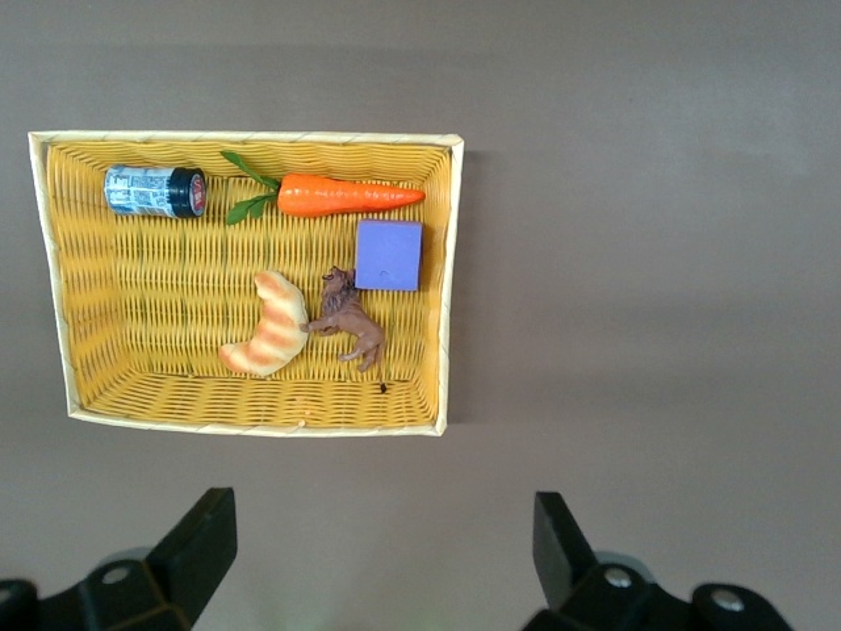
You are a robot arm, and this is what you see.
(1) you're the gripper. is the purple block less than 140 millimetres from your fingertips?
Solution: Nope
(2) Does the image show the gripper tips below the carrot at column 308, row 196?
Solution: Yep
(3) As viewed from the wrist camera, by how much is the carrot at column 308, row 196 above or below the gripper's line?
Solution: 138 millimetres up
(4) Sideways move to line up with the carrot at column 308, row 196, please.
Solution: 98 millimetres to the left
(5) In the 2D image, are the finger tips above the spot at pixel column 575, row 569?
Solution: Yep
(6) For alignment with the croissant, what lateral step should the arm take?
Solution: 134 millimetres to the left
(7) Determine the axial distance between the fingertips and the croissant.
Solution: 361 millimetres
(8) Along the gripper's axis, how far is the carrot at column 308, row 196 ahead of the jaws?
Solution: 348 millimetres
